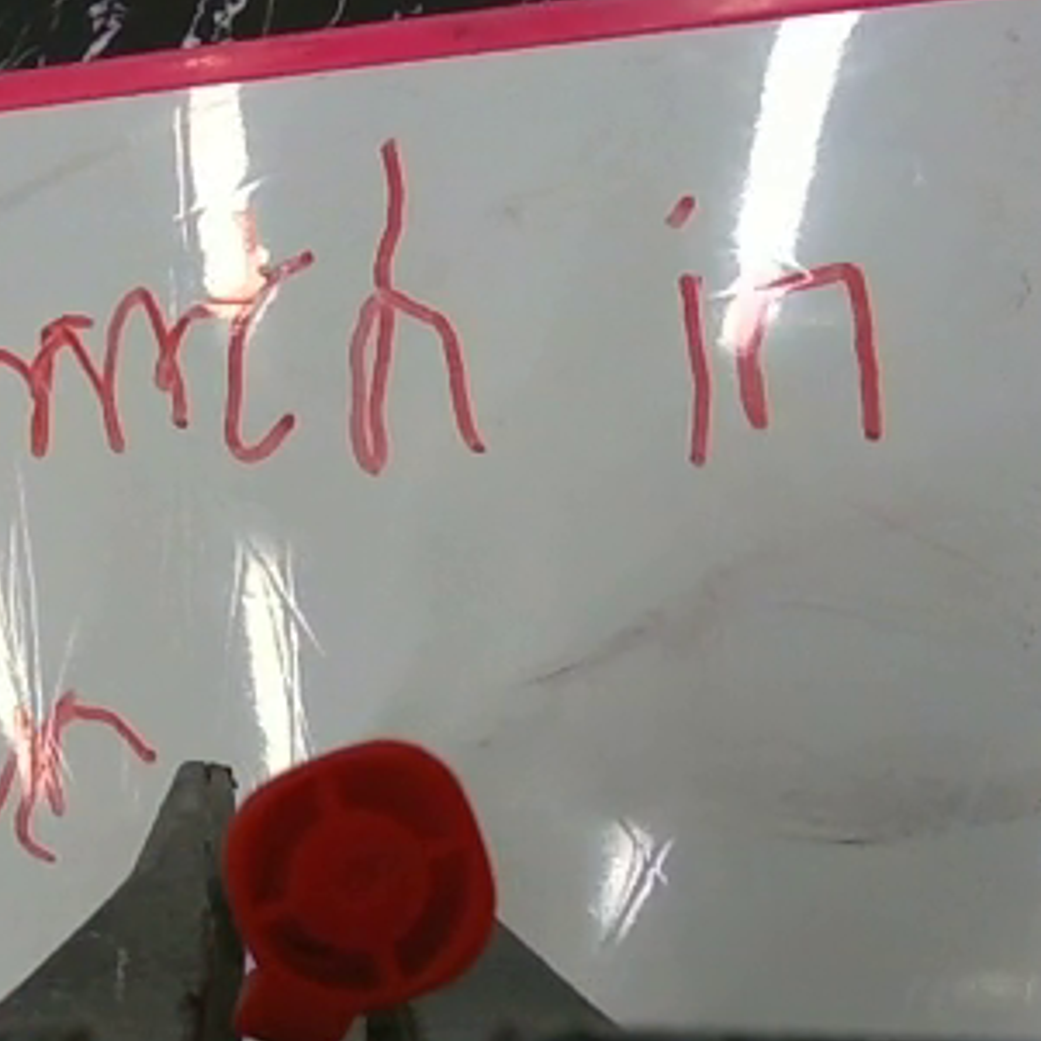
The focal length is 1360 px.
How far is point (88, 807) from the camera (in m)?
0.24
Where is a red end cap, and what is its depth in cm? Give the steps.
Position in the image: (361, 880)
Opposite edges: (250, 951), (471, 810)
Size in the image = √((471 − 250)² + (951 − 810)²) = 262 px
Physical size ≈ 1.5 cm
Distance from the camera = focal length × physical size / size in the image = 1360 × 1.5 / 262 = 7.8 cm
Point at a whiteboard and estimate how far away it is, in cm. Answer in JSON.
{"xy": [821, 423], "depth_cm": 19.2}
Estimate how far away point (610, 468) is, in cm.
20.3
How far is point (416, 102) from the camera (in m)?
0.20
